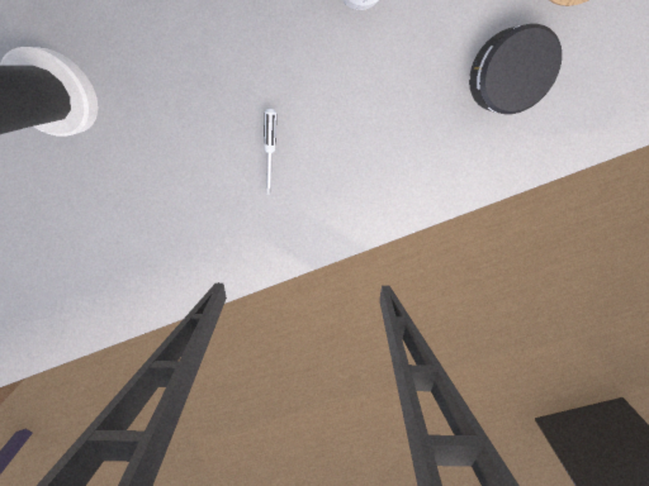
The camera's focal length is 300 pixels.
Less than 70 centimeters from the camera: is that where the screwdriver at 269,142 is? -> Yes.
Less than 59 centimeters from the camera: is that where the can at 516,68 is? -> Yes.
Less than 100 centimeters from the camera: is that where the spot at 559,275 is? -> No.
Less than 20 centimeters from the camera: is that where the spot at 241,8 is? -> No.
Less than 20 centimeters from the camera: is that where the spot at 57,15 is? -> No.
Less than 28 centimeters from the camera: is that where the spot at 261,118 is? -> No.
